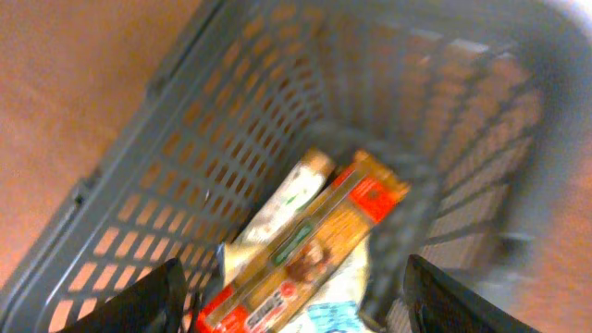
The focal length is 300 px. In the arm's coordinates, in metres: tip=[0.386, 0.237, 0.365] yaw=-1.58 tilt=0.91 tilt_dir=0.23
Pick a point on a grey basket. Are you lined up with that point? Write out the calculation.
Grey basket: at (453, 77)
Spot straight below the gripper: (367, 292)
Offset right in the picture ≈ 0.100 m
Offset up in the picture ≈ 0.170 m
Picture right, in the arm's axes = (cos(yaw), sin(yaw)) = (cos(-1.58), sin(-1.58)) = (-0.009, -1.000)
Picture up, in the arm's axes = (-sin(yaw), cos(yaw)) = (1.000, -0.009)
Move = offset right × picture right + offset up × picture up = 0.100 × (-0.009, -1.000) + 0.170 × (1.000, -0.009) = (0.169, -0.102) m
New position = tip + move = (0.386, 0.237) + (0.169, -0.102) = (0.555, 0.135) m
Length of the move = √(0.169² + (-0.102)²) = 0.197 m
Lined up (within 0.02 m)? 0.197 ≥ 0.02, so no
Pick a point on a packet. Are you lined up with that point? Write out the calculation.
Packet: at (287, 273)
Spot straight below the gripper: (367, 292)
Offset right in the picture ≈ -0.091 m
Offset up in the picture ≈ 0.021 m
Picture right, in the arm's axes = (cos(yaw), sin(yaw)) = (cos(-1.58), sin(-1.58)) = (-0.009, -1.000)
Picture up, in the arm's axes = (-sin(yaw), cos(yaw)) = (1.000, -0.009)
Move = offset right × picture right + offset up × picture up = -0.091 × (-0.009, -1.000) + 0.021 × (1.000, -0.009) = (0.022, 0.091) m
New position = tip + move = (0.386, 0.237) + (0.022, 0.091) = (0.408, 0.328) m
Length of the move = √(0.022² + 0.091²) = 0.094 m
Lined up (within 0.02 m)? 0.094 ≥ 0.02, so no
